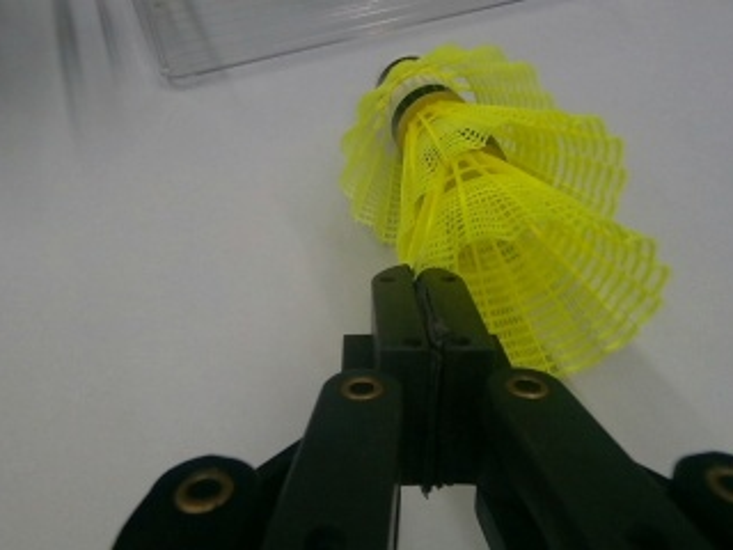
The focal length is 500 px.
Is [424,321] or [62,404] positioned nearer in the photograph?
[424,321]

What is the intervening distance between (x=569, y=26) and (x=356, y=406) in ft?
0.828

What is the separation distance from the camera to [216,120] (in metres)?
0.206

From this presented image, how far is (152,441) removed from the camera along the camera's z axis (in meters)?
0.129

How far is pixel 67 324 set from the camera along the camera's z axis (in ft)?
0.490

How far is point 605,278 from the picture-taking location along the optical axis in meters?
0.145

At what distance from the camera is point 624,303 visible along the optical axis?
14.8 centimetres

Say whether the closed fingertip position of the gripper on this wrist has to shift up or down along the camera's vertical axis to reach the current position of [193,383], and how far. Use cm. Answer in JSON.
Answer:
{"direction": "down", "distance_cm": 2.4}

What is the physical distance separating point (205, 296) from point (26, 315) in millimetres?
54

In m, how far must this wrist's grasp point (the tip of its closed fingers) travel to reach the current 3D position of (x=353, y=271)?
0.050

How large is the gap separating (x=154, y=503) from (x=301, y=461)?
0.016m

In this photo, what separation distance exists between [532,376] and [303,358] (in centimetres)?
8.1

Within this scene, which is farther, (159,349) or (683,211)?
(683,211)

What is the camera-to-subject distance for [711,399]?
0.440ft

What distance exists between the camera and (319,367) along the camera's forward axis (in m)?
0.140

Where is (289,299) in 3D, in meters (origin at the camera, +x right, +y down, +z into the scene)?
(-0.024, 0.007, 0.154)

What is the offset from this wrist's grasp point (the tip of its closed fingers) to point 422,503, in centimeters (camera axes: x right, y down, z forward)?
(0.3, 4.5, 0.1)

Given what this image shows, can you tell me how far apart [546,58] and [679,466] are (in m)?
0.218

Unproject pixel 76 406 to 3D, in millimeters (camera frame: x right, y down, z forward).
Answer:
(-78, 36, 134)

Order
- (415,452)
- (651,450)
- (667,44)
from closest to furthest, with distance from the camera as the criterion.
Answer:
(415,452), (651,450), (667,44)

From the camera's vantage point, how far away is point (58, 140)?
199 mm

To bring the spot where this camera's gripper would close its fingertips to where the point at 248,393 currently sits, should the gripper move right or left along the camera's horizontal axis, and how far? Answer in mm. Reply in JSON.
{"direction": "left", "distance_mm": 42}

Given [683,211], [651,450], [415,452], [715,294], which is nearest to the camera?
[415,452]

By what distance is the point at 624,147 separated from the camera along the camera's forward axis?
195 millimetres

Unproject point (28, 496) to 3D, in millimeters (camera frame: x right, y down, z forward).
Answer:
(-82, 54, 121)

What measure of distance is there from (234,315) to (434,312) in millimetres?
82

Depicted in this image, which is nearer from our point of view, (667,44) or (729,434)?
(729,434)
